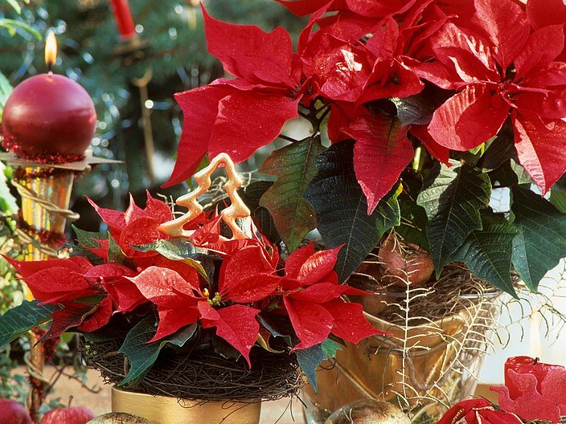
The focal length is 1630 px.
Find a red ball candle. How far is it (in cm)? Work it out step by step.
Location: (48, 116)
Edge pixels: (35, 157), (52, 35)
Size in the image = √((52 − 35)² + (157 − 35)²) = 123 px
Actual size ≈ 10.9 cm
Distance = focal length × actual size ÷ size in the image = 1630 × 10.9 ÷ 123 = 144.4 cm
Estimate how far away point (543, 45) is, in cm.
130.1
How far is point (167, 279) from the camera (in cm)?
123.4
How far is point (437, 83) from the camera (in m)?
1.272
